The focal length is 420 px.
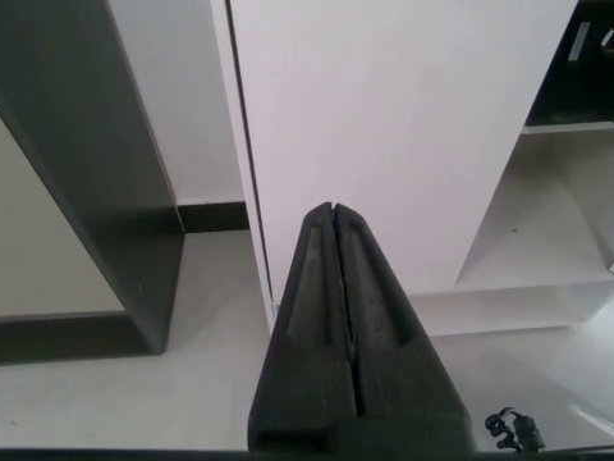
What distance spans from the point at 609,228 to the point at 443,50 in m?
0.300

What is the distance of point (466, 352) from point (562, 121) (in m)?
0.273

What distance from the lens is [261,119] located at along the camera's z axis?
248 mm

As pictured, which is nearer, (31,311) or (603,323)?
(31,311)

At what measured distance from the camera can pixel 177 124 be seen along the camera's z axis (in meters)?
0.467

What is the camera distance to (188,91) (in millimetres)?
439

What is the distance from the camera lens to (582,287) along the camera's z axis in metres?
0.451

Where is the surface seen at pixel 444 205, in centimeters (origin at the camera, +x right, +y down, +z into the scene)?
(10.3, -1.9, 31.6)

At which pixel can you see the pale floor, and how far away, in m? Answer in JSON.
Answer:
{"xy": [70, 404], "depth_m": 0.436}

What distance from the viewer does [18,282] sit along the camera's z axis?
0.344m

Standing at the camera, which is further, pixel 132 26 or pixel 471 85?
pixel 132 26

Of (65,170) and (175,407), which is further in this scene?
(175,407)

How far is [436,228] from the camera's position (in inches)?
13.17

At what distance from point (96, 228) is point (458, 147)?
0.275 m

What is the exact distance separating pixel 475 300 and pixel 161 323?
35.8cm

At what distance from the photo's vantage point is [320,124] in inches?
10.02

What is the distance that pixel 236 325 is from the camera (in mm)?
497

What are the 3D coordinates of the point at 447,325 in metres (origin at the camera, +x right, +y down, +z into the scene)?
(0.162, 0.110, 0.486)
